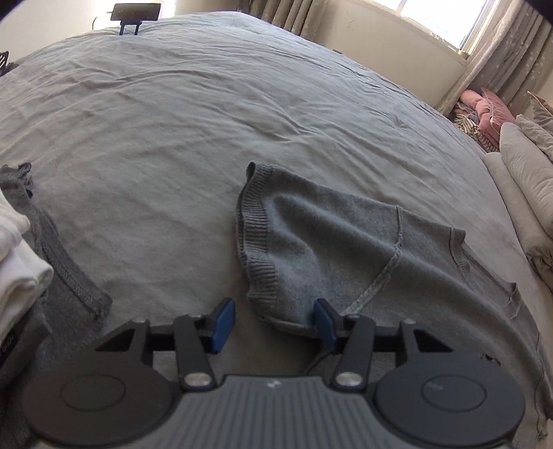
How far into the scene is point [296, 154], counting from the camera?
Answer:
About 28.5 centimetres.
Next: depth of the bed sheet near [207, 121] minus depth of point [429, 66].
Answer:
About -118.3 centimetres.
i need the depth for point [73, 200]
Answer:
About 16.6 centimetres.
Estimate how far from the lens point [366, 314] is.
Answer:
About 18.4 centimetres.
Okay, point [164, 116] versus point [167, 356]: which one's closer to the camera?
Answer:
Point [167, 356].
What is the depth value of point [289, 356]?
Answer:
About 15.4 centimetres.
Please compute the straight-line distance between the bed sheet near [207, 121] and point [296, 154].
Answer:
About 11.6 centimetres.
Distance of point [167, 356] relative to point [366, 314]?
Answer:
About 14.4 centimetres.
